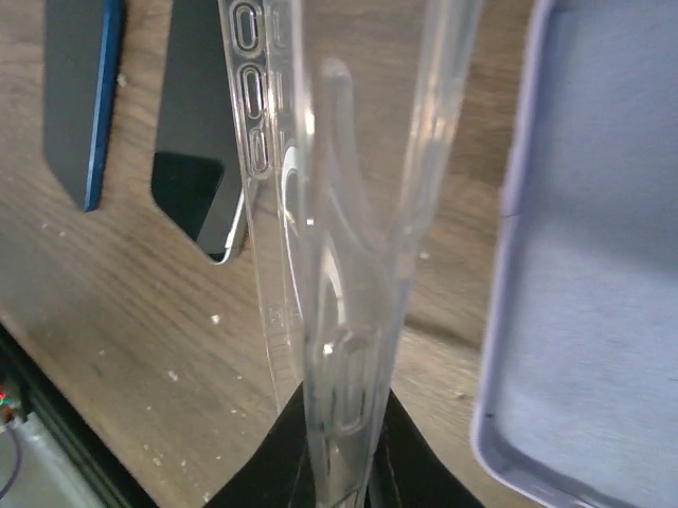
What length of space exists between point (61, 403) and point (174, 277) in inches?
12.86

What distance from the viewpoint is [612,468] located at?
120mm

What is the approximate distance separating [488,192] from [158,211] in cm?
18.9

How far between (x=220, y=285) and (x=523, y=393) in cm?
15.4

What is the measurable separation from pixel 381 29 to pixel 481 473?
16.1cm

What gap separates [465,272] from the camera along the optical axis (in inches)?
5.44

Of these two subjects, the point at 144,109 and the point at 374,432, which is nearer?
the point at 374,432

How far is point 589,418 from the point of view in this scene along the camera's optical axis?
0.121 m

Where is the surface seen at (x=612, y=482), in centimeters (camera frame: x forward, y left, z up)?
(12.1, -8.1, -6.7)

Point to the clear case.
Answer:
(329, 212)

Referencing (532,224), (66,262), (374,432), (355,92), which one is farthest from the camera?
(66,262)

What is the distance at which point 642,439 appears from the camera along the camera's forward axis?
11.4 cm

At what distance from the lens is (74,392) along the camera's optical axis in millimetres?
408

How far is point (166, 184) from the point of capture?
21.6cm

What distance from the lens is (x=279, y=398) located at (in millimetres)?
203

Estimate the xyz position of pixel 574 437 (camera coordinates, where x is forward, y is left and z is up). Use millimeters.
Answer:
(125, -73, -56)

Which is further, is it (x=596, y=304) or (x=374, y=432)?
(x=596, y=304)

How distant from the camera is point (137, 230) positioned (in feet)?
0.853
